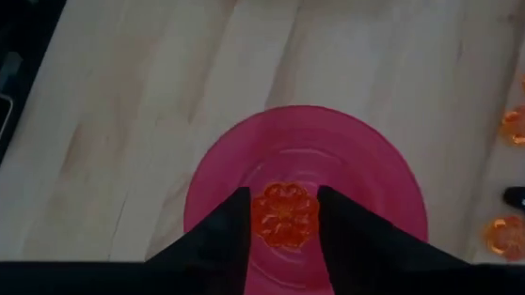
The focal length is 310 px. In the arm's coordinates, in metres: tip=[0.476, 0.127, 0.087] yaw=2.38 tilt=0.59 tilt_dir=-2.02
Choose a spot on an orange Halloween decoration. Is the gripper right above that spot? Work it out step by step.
Orange Halloween decoration: at (511, 238)
Spot straight below the gripper: (297, 204)
Gap right in the image: about 0.116 m
Gap up in the image: about -0.018 m
Image right, in the arm's axes = (cos(yaw), sin(yaw)) = (cos(2.38), sin(2.38)) = (-0.724, 0.690)
Image up, in the arm's axes = (-sin(yaw), cos(yaw)) = (-0.690, -0.724)
Move = gap right * image right + gap up * image up = 0.116 * (-0.724, 0.690) + (-0.018) * (-0.690, -0.724) = (-0.072, 0.093) m
Target = tip + move = (0.476, 0.127) + (-0.072, 0.093) = (0.404, 0.220) m
Length of the move = sqrt((-0.072)^2 + 0.093^2) = 0.118 m
Lined up (within 0.02 m)? 0.118 >= 0.02, so no
